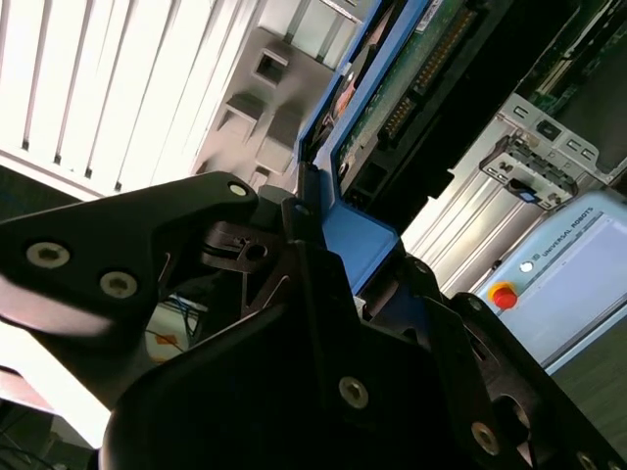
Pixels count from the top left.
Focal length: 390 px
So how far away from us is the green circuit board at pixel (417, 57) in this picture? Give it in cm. 12.3
